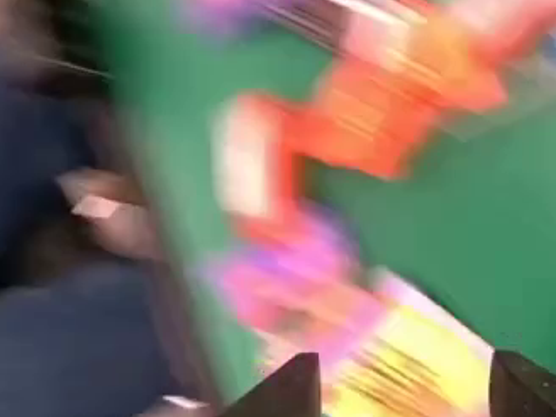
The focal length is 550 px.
- How far must the arm move sideways so the gripper is aligned with the purple candy near 272,280? Roughly is fine.
- Left 5 centimetres
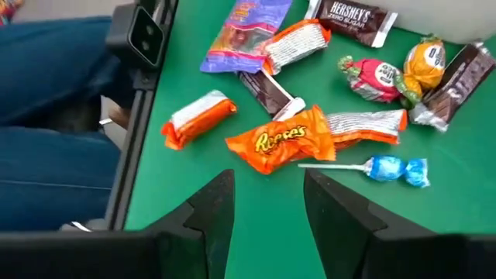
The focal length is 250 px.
- How far must the arm move sideways so the gripper is aligned with the blue lollipop near 391,168? Roughly is fine.
- Right 10 centimetres
